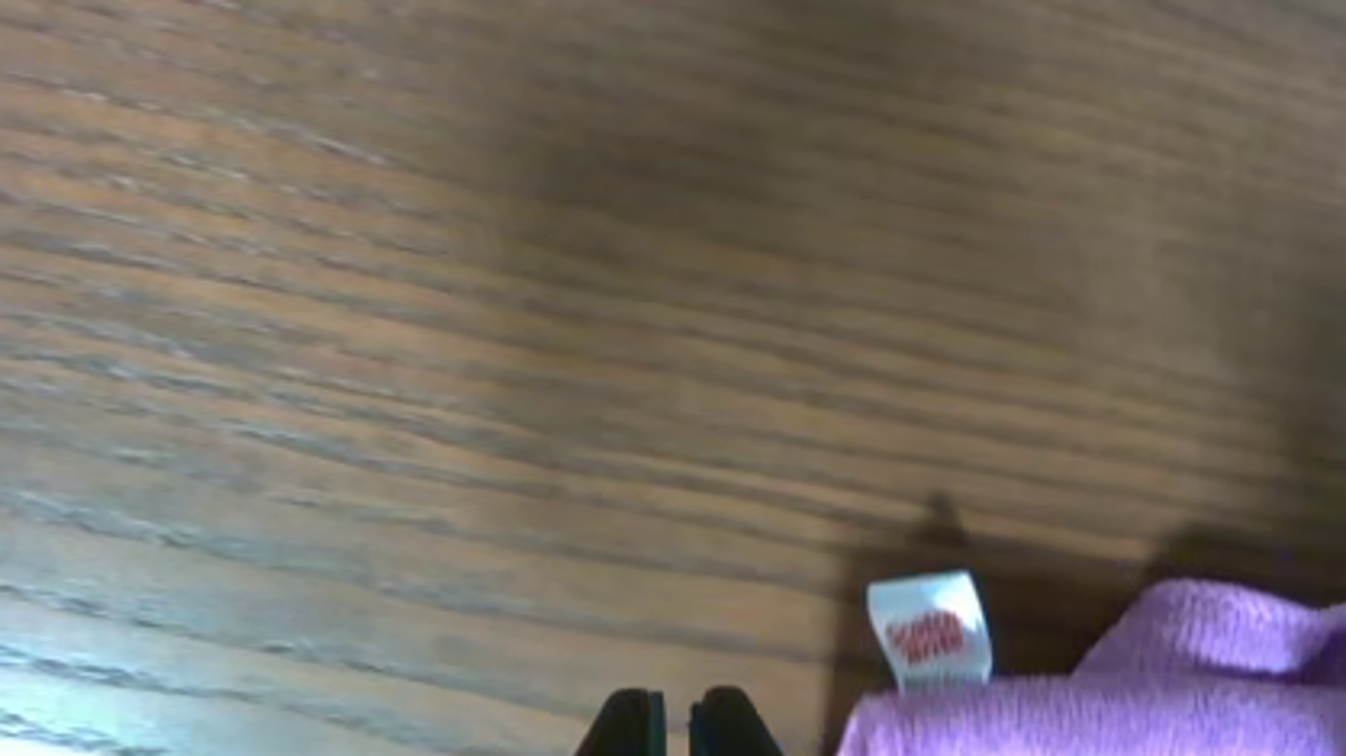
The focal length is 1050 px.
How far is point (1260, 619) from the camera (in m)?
0.18
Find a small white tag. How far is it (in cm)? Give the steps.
Position in the image: (922, 609)
Edge pixels: (879, 639), (984, 623)
Size in pixels = √((984 − 879)² + (639 − 623)²) = 106 px
Actual size ≈ 1.8 cm
Depth = focal length × actual size ÷ size in pixels = 1050 × 1.8 ÷ 106 = 17.8 cm
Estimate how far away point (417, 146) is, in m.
0.17
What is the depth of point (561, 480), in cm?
17.6
